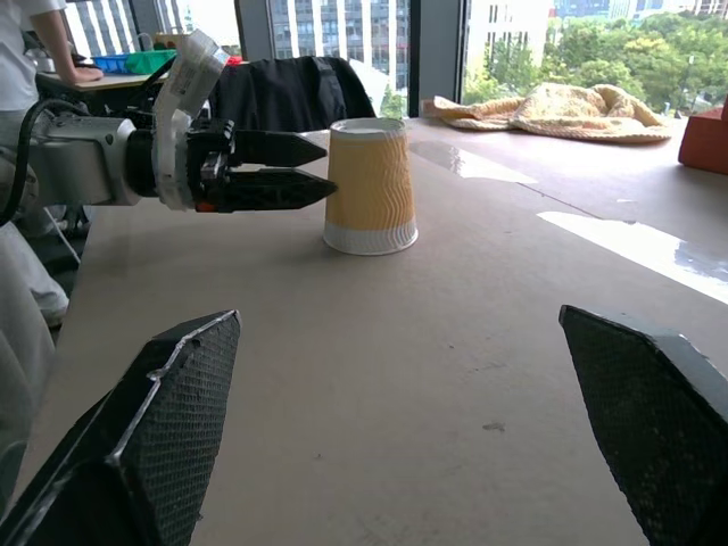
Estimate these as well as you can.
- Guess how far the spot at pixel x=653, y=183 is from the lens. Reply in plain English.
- I'd estimate 17.5 inches.
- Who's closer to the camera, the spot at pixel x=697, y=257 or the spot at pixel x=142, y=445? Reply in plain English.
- That would be the spot at pixel x=142, y=445.
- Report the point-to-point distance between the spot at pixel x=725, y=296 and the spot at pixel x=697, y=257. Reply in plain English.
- My estimate is 2.0 inches.
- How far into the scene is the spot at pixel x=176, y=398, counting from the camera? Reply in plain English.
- About 2.7 inches.
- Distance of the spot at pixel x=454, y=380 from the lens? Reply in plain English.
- About 8.6 inches from the camera.
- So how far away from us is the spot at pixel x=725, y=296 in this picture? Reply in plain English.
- Around 10.4 inches.
